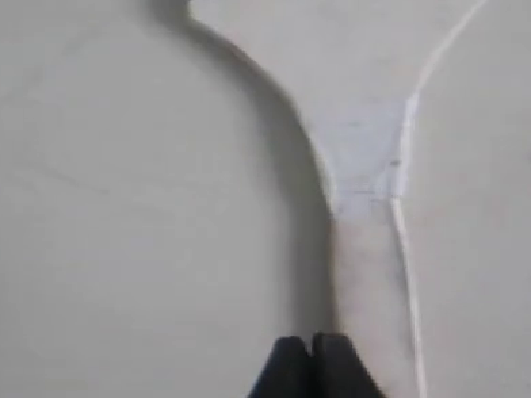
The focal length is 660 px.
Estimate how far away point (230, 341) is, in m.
0.214
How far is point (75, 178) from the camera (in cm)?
21.4
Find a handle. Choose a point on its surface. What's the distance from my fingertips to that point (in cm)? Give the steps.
Where the fingertips would meet: at (311, 386), depth ≈ 12.0 cm
Handle: at (375, 305), depth ≈ 19.7 cm
Forward = object depth - fingertip depth = 19.7 - 12.0 = 7.7 cm
Right of the fingertips ≈ 2.0 cm
Down from the fingertips ≈ -0.3 cm
Straight-line distance = √(forward² + right² + down²) = √(7.7² + 2.0² + (-0.3)²) = 8.0 cm
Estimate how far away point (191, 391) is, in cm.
21.7
